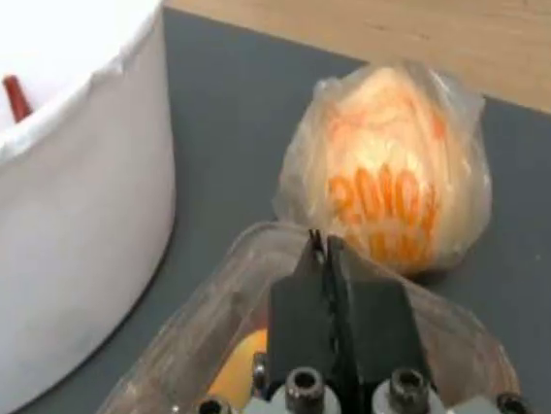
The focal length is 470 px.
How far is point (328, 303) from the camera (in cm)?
12.1
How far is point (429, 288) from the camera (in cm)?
20.8
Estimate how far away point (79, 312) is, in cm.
19.0
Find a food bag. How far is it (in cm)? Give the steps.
Location: (383, 167)
Endpoints: (302, 119), (490, 204)
Apparent span = sqrt((490 - 302)^2 + (204 - 119)^2) = 206 px
Physical span ≈ 8.3 cm
Depth = focal length * physical span / apparent span = 470 * 8.3 / 206 = 18.9 cm
